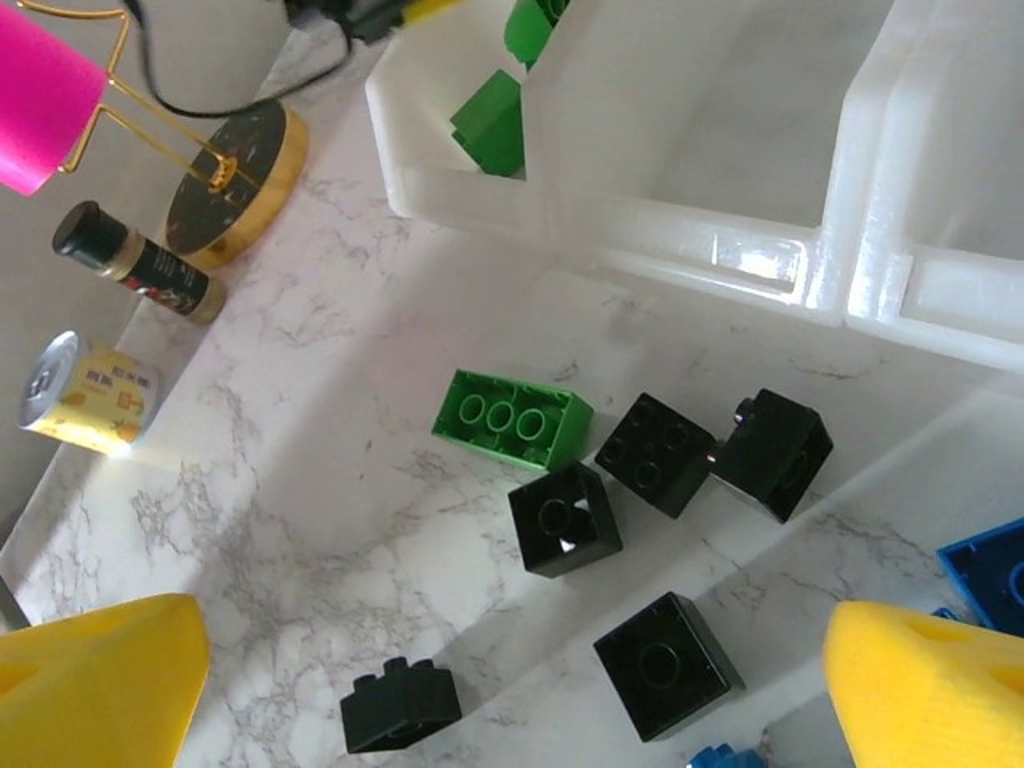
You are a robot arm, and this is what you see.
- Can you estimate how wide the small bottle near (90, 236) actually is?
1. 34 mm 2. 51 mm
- 1
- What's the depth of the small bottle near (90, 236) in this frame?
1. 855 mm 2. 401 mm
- 2
